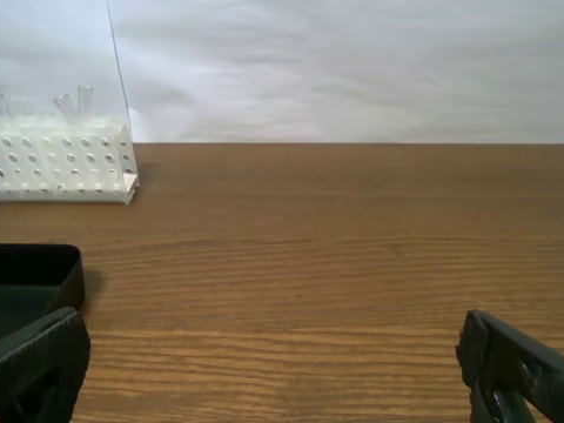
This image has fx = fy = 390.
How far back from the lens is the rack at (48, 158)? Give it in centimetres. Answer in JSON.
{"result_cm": 42.6}
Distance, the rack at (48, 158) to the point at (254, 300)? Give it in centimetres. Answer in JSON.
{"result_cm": 29.0}
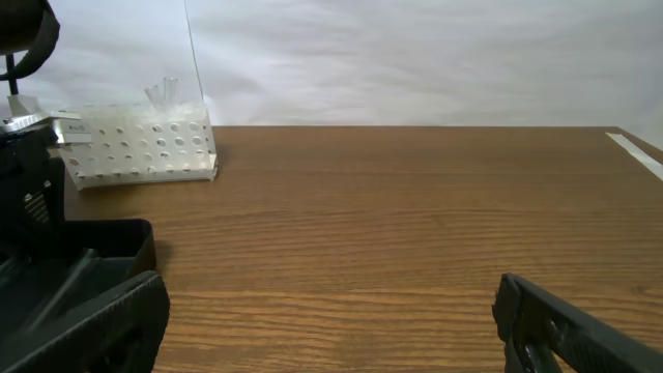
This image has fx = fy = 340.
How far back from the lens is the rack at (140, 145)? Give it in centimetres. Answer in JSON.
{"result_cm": 43.7}
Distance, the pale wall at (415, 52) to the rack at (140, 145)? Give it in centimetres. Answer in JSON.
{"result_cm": 43.9}
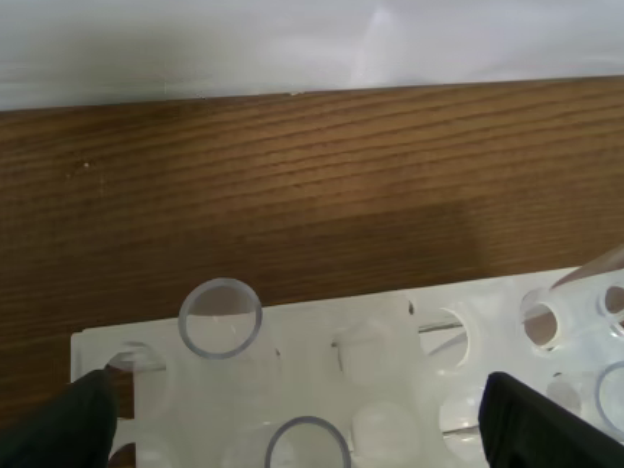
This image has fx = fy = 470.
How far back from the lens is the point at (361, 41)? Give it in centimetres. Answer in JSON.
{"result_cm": 24.7}
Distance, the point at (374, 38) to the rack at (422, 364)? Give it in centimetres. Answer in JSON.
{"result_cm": 18.3}
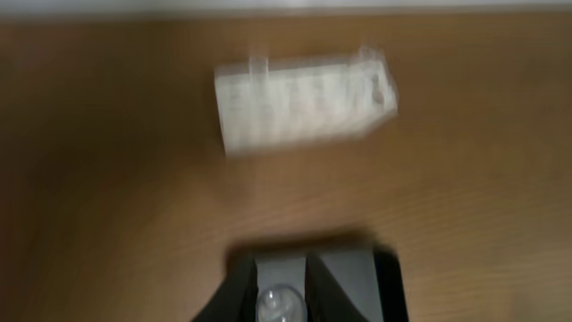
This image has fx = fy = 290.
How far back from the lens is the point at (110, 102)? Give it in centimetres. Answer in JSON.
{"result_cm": 34.2}
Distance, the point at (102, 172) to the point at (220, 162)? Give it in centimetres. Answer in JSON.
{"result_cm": 13.3}
